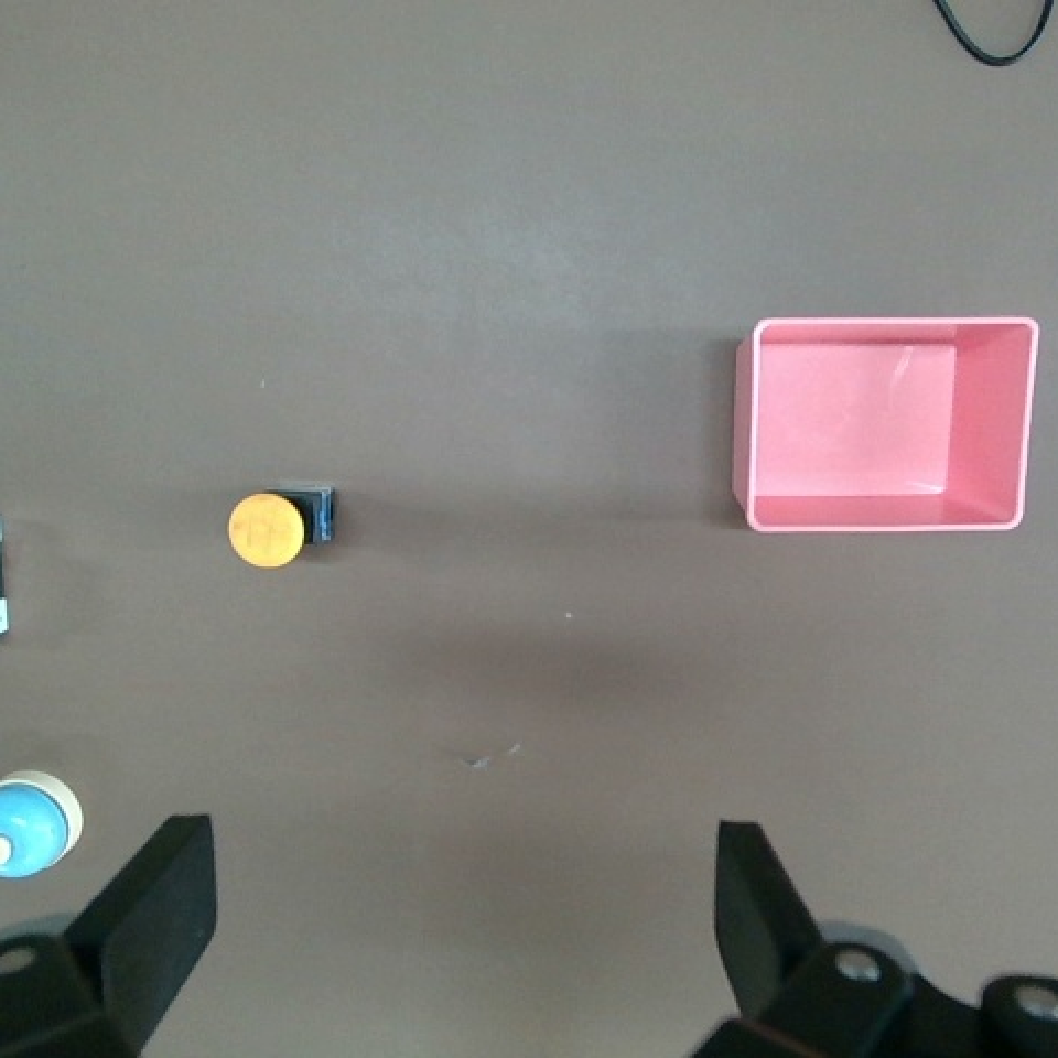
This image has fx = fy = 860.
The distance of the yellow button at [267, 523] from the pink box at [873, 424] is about 35.0 centimetres.
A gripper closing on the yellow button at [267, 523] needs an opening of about 4.0 centimetres.
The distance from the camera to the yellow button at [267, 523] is 44.2 centimetres.
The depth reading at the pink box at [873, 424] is 50.3 centimetres.
